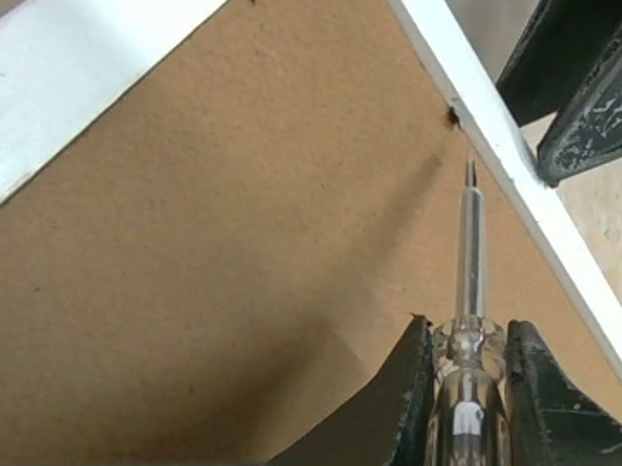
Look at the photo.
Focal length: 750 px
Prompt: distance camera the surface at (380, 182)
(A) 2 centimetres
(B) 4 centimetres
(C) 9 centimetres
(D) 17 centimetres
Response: D

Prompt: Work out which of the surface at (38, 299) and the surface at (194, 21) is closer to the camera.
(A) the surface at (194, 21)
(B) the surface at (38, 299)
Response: B

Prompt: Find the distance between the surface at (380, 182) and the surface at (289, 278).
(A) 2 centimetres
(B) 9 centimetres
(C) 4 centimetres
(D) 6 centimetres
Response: C

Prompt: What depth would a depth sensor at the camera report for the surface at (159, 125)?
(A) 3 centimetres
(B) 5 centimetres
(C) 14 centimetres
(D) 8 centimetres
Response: C

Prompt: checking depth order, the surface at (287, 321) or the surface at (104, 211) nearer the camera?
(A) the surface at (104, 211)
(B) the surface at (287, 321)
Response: A

